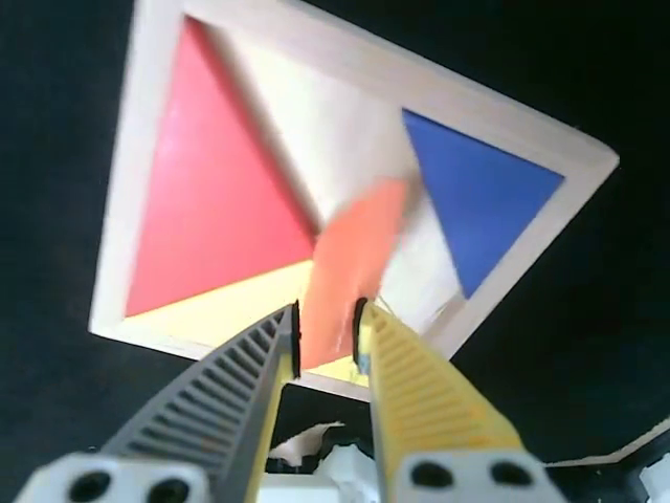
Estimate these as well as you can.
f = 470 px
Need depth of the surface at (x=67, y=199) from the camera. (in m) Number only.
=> 0.143
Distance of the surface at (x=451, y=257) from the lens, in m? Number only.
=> 0.150
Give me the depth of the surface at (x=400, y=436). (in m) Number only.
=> 0.083
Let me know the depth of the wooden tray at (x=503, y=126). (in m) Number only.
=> 0.122
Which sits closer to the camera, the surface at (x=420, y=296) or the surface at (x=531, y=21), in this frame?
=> surface at (x=531, y=21)
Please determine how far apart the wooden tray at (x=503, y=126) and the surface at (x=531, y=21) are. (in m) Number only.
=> 0.024
